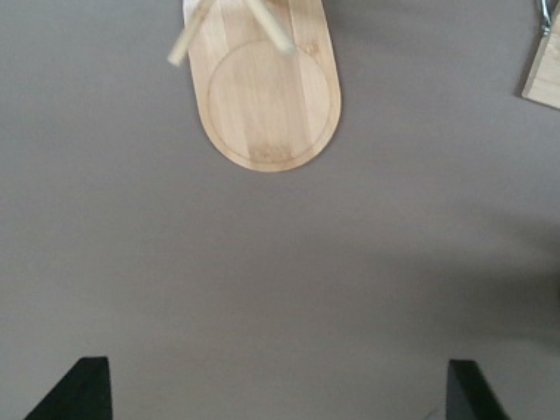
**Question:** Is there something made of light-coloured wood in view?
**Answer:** Yes, there is a light wooden board with a rounded end near the top.

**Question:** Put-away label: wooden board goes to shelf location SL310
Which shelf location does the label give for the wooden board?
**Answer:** Shelf location SL310

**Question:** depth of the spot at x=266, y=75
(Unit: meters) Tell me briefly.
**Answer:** Around 0.541 meters.

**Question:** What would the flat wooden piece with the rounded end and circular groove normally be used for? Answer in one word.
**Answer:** Serving

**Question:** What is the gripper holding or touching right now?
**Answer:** The gripper isn't holding anything that can be seen; the space between its dark fingers is empty.

